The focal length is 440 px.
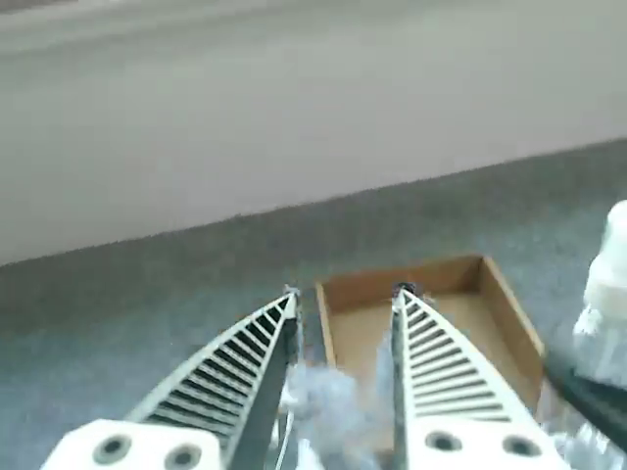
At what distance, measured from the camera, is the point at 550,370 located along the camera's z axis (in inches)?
6.78

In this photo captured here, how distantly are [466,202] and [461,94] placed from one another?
117mm

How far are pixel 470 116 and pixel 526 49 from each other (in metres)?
0.08

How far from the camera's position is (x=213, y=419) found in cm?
8.6

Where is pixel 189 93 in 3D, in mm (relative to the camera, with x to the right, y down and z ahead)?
(-118, -135, 423)

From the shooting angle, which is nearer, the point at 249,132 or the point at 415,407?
the point at 415,407

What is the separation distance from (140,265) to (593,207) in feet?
1.61

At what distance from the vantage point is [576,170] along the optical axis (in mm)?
514

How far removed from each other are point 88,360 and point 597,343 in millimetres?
405

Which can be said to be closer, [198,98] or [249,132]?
[198,98]

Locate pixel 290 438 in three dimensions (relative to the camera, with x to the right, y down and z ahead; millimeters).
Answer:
(-17, 153, 333)

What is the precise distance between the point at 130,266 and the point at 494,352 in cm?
38.1

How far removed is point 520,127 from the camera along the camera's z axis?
51.7 centimetres

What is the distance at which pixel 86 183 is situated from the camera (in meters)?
0.47

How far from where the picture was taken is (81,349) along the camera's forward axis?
0.42m

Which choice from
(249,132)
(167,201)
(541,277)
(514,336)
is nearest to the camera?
(514,336)

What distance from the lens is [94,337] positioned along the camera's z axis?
1.412 feet

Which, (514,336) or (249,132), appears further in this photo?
(249,132)

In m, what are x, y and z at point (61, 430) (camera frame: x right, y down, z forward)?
(-0.207, 0.161, 0.365)

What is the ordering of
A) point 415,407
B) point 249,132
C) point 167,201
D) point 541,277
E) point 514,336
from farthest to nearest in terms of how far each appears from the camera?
point 167,201, point 249,132, point 541,277, point 514,336, point 415,407

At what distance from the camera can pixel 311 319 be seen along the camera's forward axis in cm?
41.0

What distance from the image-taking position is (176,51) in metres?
0.40

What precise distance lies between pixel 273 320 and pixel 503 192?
0.45 m
